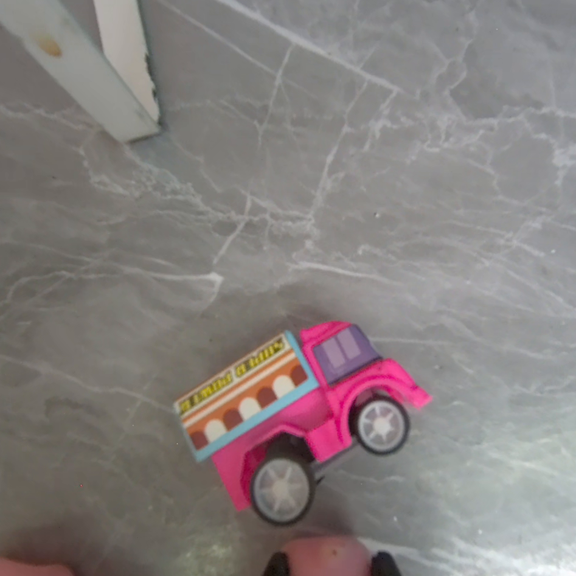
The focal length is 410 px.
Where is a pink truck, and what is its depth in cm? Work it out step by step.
Pixel: (288, 406)
Endpoints: (219, 473), (382, 357)
Span in the image = √((382 − 219)² + (473 − 357)²) = 200 px
Actual span ≈ 4.2 cm
Depth = focal length × actual span ÷ span in the image = 410 × 4.2 ÷ 200 = 8.6 cm
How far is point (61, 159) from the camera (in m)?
0.115
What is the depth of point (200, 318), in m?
0.112
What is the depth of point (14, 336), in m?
0.113
